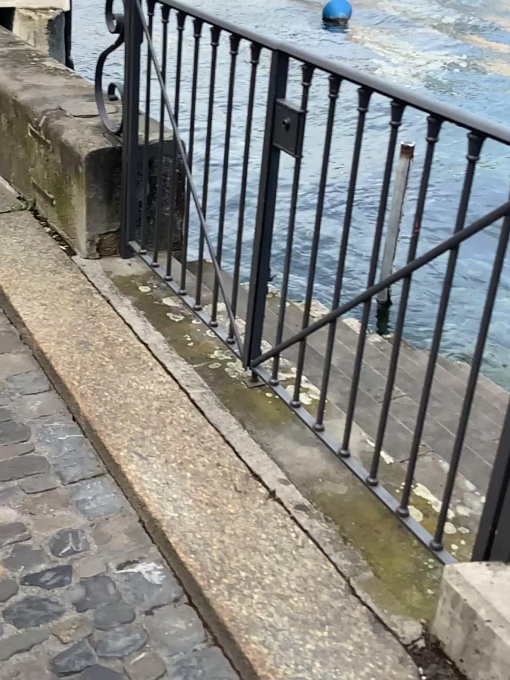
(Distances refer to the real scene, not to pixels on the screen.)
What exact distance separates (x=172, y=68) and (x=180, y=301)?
0.82 meters

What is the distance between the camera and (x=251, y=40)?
7.03ft

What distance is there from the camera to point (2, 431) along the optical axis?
2431 millimetres

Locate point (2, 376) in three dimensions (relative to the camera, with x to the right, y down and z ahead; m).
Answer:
(-0.82, 0.12, 2.70)

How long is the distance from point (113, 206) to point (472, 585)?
199cm

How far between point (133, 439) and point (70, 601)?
54 centimetres

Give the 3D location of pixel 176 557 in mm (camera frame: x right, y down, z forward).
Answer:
(-184, 509, 2008)

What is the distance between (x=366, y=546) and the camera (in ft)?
6.69

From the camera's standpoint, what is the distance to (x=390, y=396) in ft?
9.40

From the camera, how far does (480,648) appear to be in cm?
168

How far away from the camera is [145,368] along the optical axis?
2.65m

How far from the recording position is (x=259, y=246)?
233 cm

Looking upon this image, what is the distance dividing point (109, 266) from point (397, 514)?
158 centimetres

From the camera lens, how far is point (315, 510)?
6.98ft

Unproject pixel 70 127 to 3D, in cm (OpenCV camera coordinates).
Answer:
(-77, -88, 339)

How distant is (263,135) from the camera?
2.18 metres

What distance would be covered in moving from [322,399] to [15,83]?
238cm
